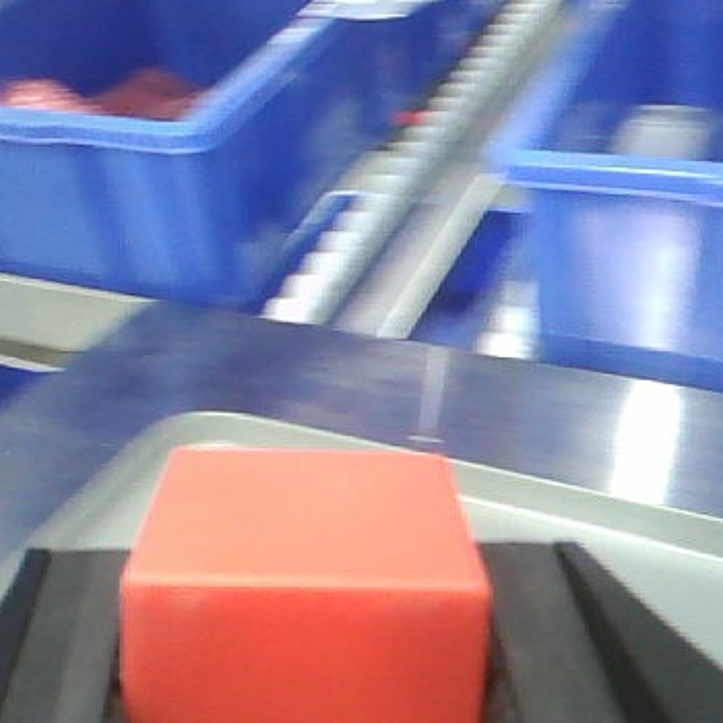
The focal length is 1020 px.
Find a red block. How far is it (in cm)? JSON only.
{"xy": [306, 598], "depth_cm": 9.2}
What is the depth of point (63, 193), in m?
0.721
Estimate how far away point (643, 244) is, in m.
0.571
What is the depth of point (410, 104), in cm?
96.3
